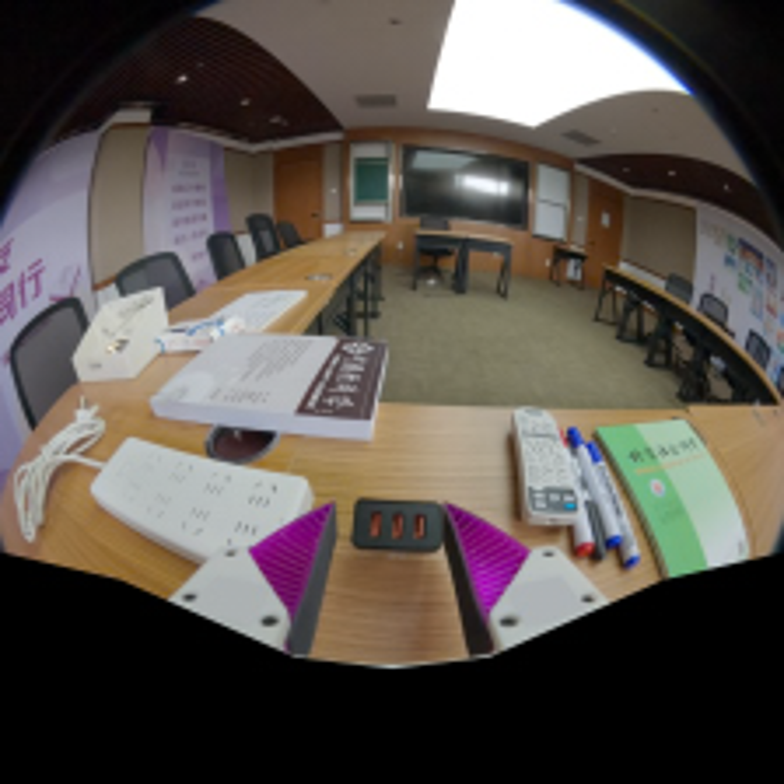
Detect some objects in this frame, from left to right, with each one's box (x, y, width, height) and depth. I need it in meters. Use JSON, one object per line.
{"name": "white power strip", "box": [91, 438, 221, 126], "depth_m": 0.176}
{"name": "black office chair", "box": [116, 252, 80, 60], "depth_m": 1.092}
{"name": "thick white book", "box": [150, 332, 238, 109], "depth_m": 0.324}
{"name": "black office chair", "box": [206, 231, 39, 49], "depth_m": 1.531}
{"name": "black office chair", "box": [245, 214, 35, 48], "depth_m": 2.159}
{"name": "black office chair", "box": [276, 220, 28, 28], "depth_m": 2.664}
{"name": "large black television", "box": [399, 147, 129, 84], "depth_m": 4.271}
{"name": "black office chair", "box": [413, 217, 42, 70], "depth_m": 3.886}
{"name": "white remote control", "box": [511, 406, 70, 119], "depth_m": 0.201}
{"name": "whiteboard marker", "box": [567, 427, 56, 123], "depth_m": 0.228}
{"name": "whiteboard marker", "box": [588, 441, 52, 126], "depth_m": 0.157}

